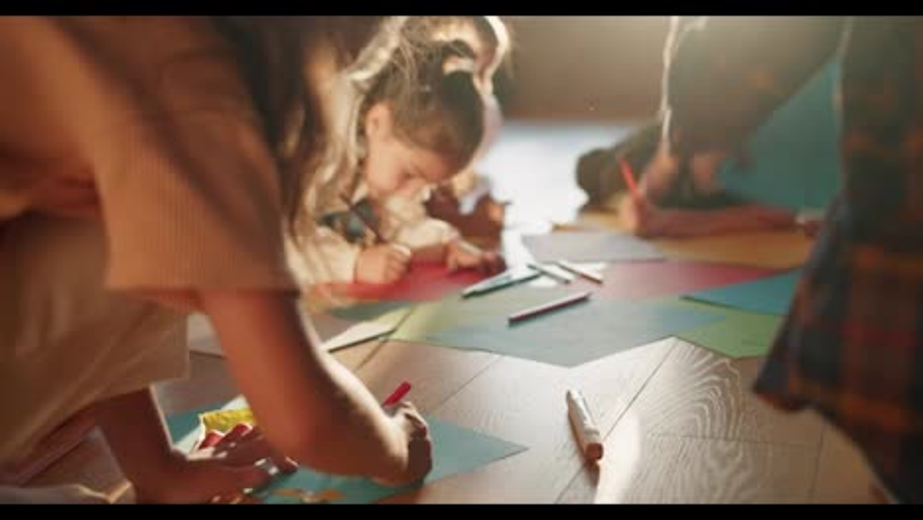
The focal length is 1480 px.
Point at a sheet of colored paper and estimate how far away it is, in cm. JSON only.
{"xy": [576, 331], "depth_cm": 209.5}
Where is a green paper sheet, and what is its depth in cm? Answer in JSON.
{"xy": [361, 489], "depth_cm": 161.8}
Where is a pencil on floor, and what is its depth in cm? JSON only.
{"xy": [549, 308], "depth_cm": 220.0}
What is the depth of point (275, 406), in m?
1.371
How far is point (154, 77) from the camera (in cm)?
132.4
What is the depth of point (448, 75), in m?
2.197
